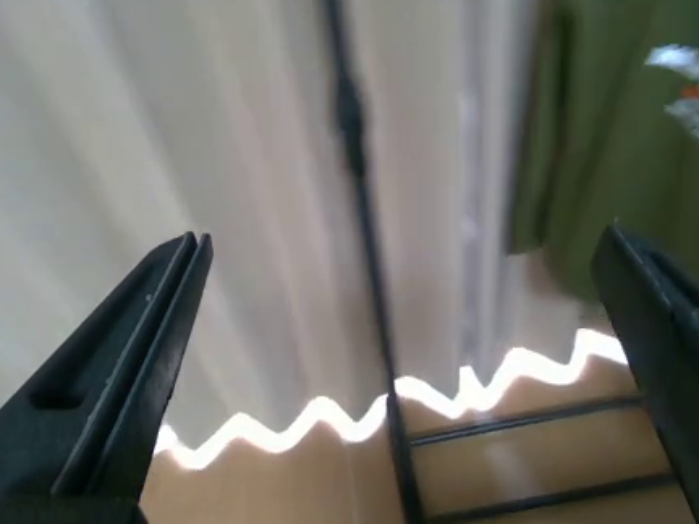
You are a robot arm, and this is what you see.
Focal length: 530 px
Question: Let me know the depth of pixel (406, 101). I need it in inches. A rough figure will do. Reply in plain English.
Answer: The camera sees pixel (406, 101) at a depth of 27 inches.

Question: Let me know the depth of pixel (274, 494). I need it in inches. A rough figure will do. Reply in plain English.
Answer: The camera sees pixel (274, 494) at a depth of 42 inches.

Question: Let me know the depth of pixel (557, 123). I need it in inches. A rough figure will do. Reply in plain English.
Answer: The camera sees pixel (557, 123) at a depth of 26 inches.

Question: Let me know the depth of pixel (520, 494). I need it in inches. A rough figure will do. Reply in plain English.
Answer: The camera sees pixel (520, 494) at a depth of 38 inches.

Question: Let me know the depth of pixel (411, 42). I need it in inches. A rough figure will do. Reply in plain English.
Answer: The camera sees pixel (411, 42) at a depth of 24 inches.

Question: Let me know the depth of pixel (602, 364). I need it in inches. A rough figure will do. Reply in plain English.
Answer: The camera sees pixel (602, 364) at a depth of 44 inches.

